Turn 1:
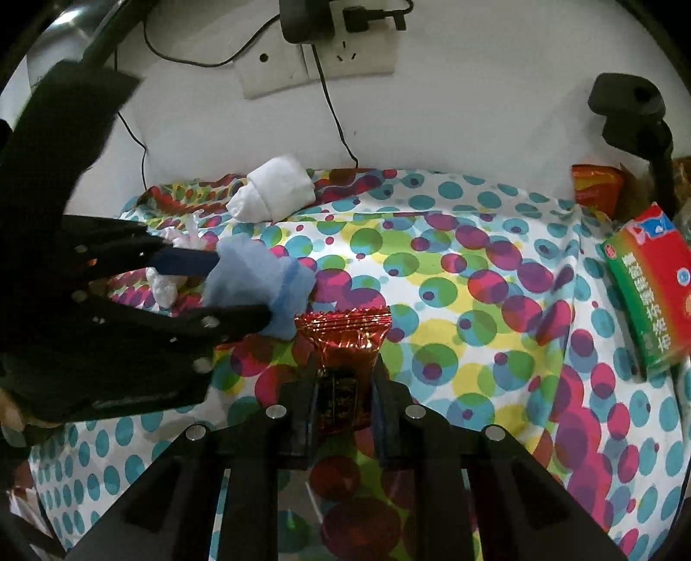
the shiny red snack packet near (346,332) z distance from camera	9.8 cm
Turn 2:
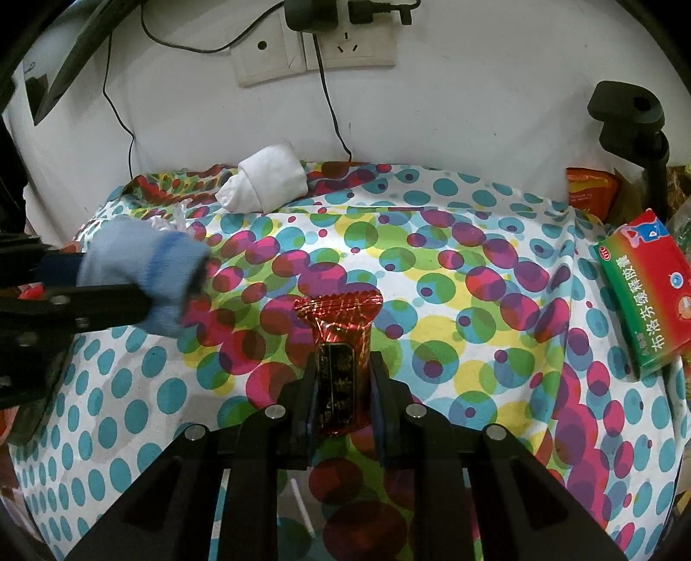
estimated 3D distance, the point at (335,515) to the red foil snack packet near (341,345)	7.7 cm
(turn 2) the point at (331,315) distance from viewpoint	9.6 cm
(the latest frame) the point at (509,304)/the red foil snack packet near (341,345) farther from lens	the point at (509,304)
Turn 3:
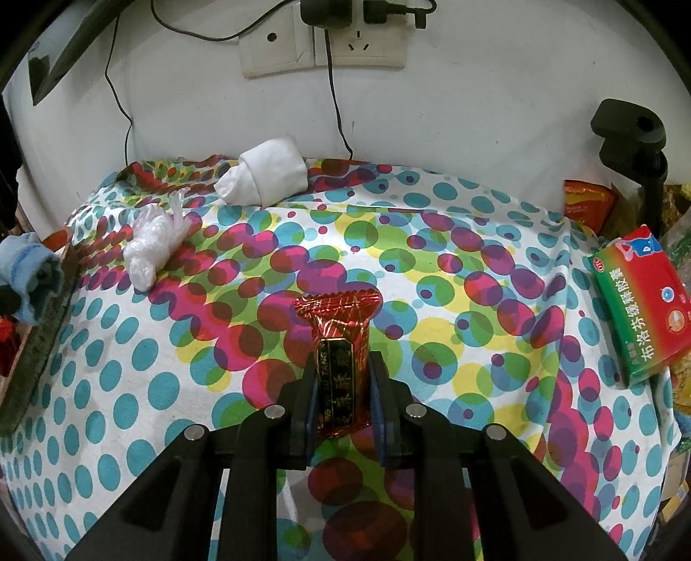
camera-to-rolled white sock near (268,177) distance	19.3 cm
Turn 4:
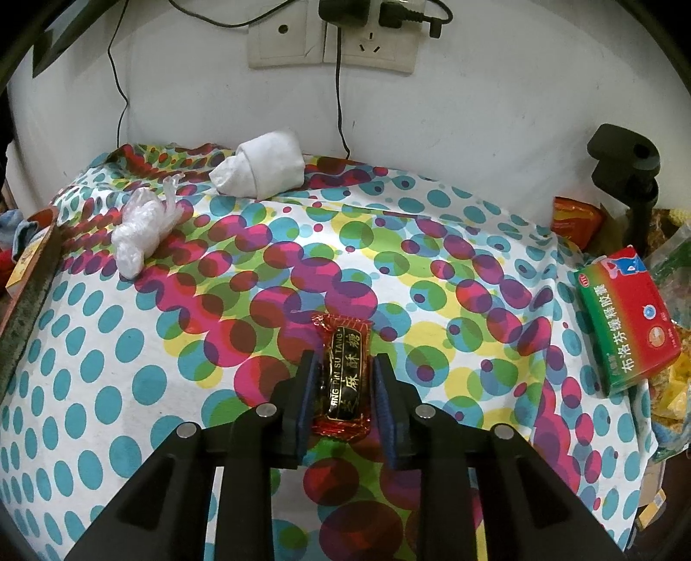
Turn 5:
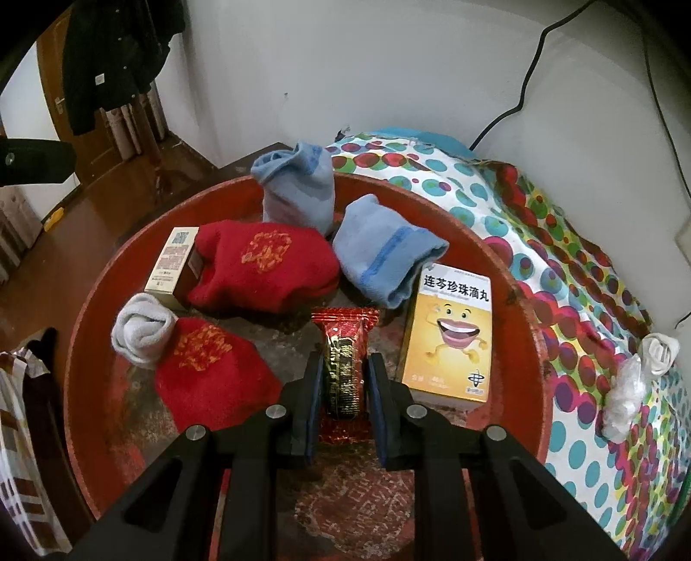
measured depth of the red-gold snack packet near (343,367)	10.8 cm
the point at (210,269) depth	17.6 cm
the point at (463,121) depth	27.0 cm
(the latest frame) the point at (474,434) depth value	6.6 cm
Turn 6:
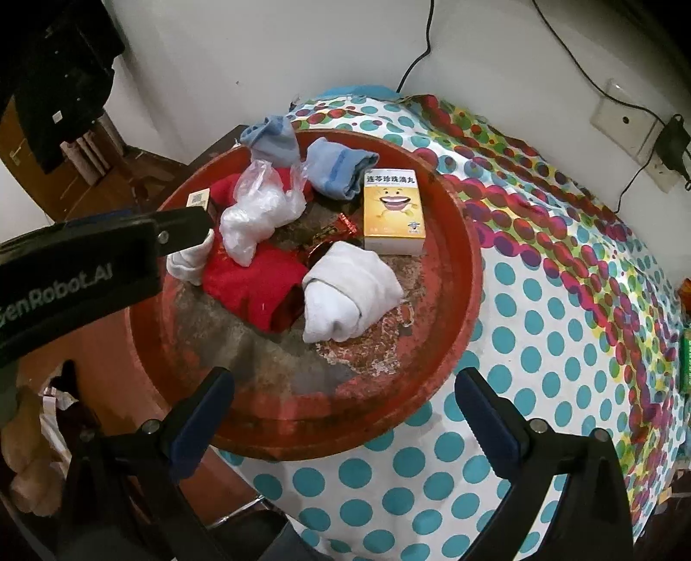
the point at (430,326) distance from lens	20.4 cm
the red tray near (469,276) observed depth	18.6 cm
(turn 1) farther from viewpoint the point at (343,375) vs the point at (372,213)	the point at (372,213)
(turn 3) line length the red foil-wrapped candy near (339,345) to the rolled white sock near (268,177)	16.0 cm
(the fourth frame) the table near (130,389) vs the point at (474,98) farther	the point at (474,98)
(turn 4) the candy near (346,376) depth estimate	10.4 cm
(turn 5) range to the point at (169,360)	11.5 cm
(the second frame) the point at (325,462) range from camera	10.1 cm
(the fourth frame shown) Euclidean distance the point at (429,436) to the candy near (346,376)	4.6 cm
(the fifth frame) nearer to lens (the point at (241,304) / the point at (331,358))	the point at (331,358)
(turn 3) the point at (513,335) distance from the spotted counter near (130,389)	23.6 cm
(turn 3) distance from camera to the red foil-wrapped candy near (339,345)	9.5 cm
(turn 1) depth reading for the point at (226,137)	27.7 cm
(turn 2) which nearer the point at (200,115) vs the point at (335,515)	the point at (335,515)
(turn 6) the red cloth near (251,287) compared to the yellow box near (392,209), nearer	the red cloth
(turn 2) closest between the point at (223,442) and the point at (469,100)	the point at (223,442)
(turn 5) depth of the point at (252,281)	13.5 cm
